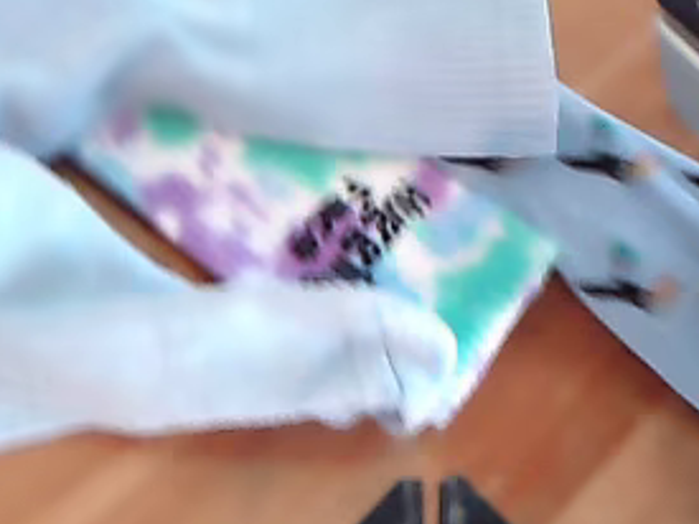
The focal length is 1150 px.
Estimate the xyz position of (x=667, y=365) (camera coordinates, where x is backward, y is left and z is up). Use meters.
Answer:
(-0.339, -0.095, -0.031)

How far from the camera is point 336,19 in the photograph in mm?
342

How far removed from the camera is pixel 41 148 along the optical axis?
0.32m

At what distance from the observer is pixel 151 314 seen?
0.914ft

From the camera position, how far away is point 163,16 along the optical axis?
0.34 meters

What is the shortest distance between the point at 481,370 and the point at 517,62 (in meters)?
0.09

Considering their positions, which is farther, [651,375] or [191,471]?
[651,375]

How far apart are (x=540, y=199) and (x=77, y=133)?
14.1 cm

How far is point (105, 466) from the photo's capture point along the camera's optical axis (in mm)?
293

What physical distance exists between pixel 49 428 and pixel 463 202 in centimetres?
13.4

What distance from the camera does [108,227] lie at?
11.67 inches

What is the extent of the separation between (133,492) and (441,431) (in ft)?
0.28

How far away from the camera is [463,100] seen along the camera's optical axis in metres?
0.34

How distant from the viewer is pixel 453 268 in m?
0.33

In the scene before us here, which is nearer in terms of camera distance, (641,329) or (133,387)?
(133,387)

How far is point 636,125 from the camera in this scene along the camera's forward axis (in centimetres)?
38.8

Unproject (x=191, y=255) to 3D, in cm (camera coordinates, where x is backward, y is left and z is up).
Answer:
(-31.7, 4.3, 0.2)

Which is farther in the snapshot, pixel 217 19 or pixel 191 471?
pixel 217 19

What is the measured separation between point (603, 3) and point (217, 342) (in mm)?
205

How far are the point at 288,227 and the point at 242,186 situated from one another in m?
0.02

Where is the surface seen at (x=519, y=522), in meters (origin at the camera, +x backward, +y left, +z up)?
(-0.317, -0.047, -0.072)
